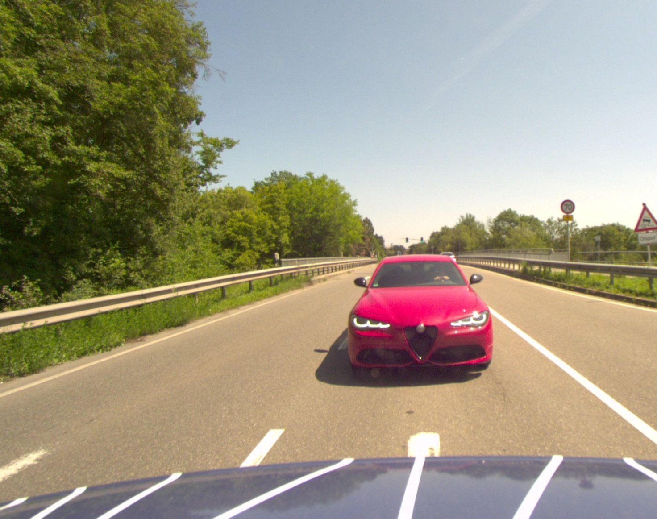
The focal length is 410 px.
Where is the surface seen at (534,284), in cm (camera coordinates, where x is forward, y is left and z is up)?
(1654, -916, -112)

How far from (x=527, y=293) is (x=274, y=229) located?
48615 mm

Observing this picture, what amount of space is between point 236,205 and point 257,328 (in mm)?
51579

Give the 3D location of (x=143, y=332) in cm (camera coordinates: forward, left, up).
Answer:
(873, 333, -136)

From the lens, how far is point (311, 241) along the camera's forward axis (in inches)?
2629

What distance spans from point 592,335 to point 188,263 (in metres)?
13.8

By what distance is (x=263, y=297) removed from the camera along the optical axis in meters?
14.8

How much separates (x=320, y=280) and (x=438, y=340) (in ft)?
57.8

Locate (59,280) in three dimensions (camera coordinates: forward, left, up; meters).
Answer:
(12.01, 6.44, -0.51)

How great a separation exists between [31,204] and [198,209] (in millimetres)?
6944

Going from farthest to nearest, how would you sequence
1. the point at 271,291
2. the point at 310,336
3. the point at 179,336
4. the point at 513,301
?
the point at 271,291 > the point at 513,301 > the point at 179,336 > the point at 310,336

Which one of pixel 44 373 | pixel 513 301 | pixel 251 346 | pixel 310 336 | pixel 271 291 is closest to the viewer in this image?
pixel 44 373

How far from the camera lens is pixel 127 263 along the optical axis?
47.0ft

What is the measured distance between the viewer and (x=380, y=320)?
4.85 meters

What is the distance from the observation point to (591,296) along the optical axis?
448 inches

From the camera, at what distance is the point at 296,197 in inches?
2436

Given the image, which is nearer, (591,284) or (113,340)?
(113,340)

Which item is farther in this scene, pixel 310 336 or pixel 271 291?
pixel 271 291

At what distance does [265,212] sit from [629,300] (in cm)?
5220

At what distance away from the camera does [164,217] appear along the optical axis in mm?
15044

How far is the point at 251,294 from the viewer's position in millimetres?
14996

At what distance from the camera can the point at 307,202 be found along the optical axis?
203 ft

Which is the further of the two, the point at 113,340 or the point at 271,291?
the point at 271,291
